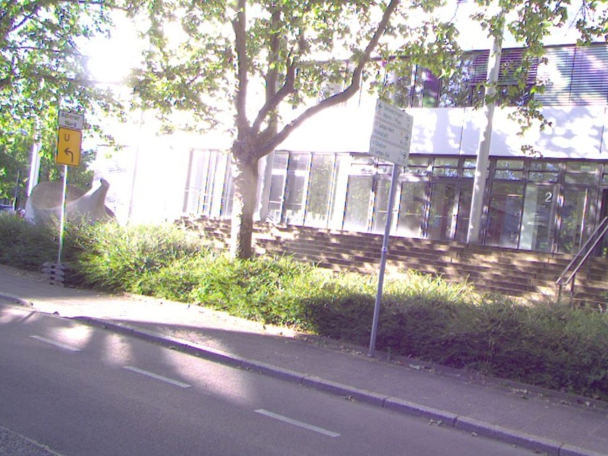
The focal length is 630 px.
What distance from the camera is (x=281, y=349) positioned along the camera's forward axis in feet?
30.0

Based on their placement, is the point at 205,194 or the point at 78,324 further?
the point at 205,194

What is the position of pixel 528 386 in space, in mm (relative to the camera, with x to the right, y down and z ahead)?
(2916, 1981, 7830)

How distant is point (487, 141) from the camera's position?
18.0 m

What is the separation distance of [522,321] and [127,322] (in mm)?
6069

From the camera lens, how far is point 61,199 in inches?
699

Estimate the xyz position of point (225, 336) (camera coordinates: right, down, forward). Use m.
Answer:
(-1.19, 1.62, 9.82)

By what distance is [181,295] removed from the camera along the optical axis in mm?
12250

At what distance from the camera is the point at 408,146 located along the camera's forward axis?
30.4 ft

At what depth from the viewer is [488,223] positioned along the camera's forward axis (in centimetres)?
2198

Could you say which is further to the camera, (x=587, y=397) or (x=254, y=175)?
(x=254, y=175)

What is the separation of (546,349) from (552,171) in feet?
54.8

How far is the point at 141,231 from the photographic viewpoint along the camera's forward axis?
1415 cm

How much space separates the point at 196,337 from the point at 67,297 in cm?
402

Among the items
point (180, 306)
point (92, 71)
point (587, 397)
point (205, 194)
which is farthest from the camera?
point (205, 194)

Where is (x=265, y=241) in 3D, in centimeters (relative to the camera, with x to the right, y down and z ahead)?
(-121, 43, 2086)

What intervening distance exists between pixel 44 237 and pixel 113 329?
564 centimetres

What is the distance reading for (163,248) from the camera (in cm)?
1327

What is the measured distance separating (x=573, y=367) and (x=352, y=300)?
12.1 feet

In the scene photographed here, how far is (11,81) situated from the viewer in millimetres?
19115

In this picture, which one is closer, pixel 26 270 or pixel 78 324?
pixel 78 324

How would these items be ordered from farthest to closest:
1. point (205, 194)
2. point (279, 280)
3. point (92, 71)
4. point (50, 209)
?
point (205, 194) > point (92, 71) > point (50, 209) > point (279, 280)

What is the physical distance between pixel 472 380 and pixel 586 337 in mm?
1591
